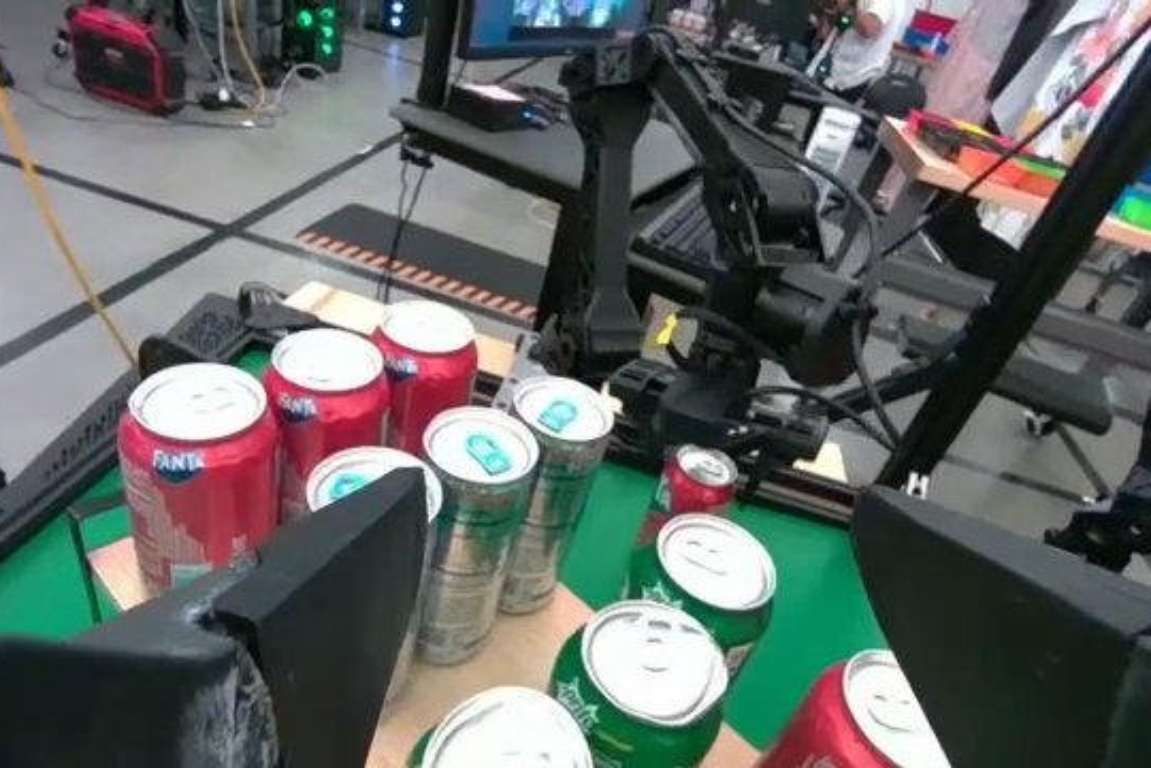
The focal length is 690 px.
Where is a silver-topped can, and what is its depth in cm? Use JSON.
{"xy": [476, 440], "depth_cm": 31.6}
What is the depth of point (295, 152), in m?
3.556
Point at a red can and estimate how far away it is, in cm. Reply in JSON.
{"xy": [197, 425], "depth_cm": 29.9}
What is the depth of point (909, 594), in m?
0.091
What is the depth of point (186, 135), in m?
3.432
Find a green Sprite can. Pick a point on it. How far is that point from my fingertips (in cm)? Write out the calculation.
Where the fingertips would meet: pixel (638, 511), depth ≈ 11.0 cm
Green Sprite can: pixel (704, 572), depth ≈ 30.0 cm
Ahead = object depth - fingertip depth = 30.0 - 11.0 = 19.0 cm
Right of the fingertips ≈ 4.6 cm
Down from the fingertips ≈ 6.0 cm
Total distance = sqrt(ahead^2 + right^2 + down^2) = sqrt(19.0^2 + 4.6^2 + 6.0^2) = 20.4 cm
